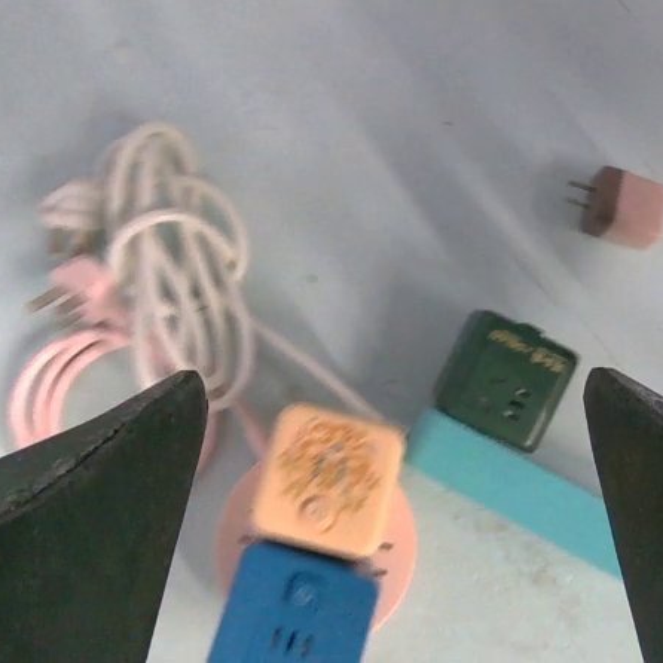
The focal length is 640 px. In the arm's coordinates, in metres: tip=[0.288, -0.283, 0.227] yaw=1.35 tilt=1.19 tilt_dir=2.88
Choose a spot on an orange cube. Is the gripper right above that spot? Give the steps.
Orange cube: at (329, 476)
Going straight down, the gripper lands at: (366, 442)
Gap right in the picture ≈ -0.015 m
Gap up in the picture ≈ -0.015 m
Picture right, in the arm's axes = (cos(yaw), sin(yaw)) = (cos(1.35), sin(1.35)) = (0.219, 0.976)
Picture up, in the arm's axes = (-sin(yaw), cos(yaw)) = (-0.976, 0.219)
Move = gap right · picture right + gap up · picture up = -0.015 · (0.219, 0.976) + (-0.015) · (-0.976, 0.219) = (0.011, -0.018) m
New position = tip + move = (0.288, -0.283) + (0.011, -0.018) = (0.299, -0.301) m
Length of the move = √(0.011² + (-0.018)²) = 0.021 m
Lined up (within 0.02 m)? 0.021 ≥ 0.02, so no
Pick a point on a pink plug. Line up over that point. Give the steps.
Pink plug: at (625, 207)
Going straight down, the gripper lands at: (366, 442)
Gap right in the picture ≈ 0.163 m
Gap up in the picture ≈ 0.152 m
Picture right, in the arm's axes = (cos(yaw), sin(yaw)) = (cos(1.35), sin(1.35)) = (0.219, 0.976)
Picture up, in the arm's axes = (-sin(yaw), cos(yaw)) = (-0.976, 0.219)
Move = gap right · picture right + gap up · picture up = 0.163 · (0.219, 0.976) + 0.152 · (-0.976, 0.219) = (-0.113, 0.192) m
New position = tip + move = (0.288, -0.283) + (-0.113, 0.192) = (0.175, -0.091) m
Length of the move = √((-0.113)² + 0.192²) = 0.223 m
Lined up to begin with (within 0.02 m)? 0.223 ≥ 0.02, so no
